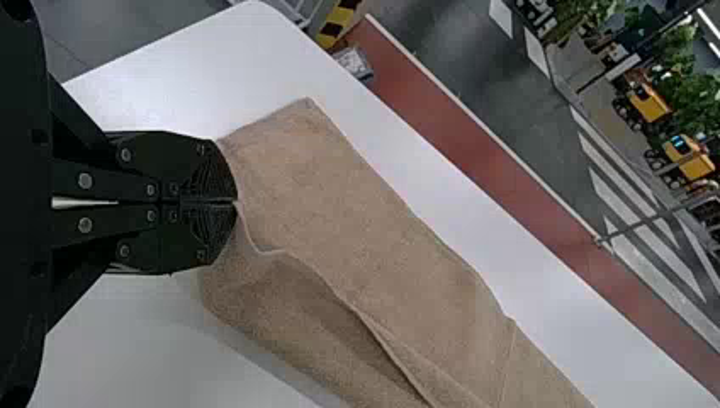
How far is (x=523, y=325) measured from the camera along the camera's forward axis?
493 mm

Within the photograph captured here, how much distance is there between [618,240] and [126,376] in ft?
14.874

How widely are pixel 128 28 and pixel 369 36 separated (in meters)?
1.718

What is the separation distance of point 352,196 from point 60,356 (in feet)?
0.917

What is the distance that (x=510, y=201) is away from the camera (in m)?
2.715

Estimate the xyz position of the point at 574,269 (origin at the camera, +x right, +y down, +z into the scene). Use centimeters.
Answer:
(163.3, 51.0, 278.0)

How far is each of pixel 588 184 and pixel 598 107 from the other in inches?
145.49

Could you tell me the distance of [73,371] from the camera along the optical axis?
0.678 ft

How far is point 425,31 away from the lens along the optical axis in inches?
140.39

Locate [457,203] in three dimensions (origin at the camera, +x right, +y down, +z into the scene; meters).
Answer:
(0.146, 0.001, 0.550)

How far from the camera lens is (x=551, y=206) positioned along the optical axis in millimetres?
3176

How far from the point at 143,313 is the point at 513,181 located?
10.019 ft

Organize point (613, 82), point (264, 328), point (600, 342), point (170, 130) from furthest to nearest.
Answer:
point (613, 82)
point (600, 342)
point (170, 130)
point (264, 328)

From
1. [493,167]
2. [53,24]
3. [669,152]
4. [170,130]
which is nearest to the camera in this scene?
[170,130]

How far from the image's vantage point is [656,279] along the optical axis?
3826 millimetres

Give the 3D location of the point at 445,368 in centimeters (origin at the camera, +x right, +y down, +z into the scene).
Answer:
(8.5, 16.5, 36.4)

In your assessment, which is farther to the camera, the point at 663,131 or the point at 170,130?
the point at 663,131

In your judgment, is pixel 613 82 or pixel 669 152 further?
pixel 613 82

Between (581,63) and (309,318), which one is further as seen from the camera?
(581,63)

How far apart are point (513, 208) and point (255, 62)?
8.458 ft

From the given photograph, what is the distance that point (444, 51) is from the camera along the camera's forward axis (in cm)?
357.4

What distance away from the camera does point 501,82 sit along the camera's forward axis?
166.83 inches

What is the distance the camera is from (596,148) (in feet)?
17.565
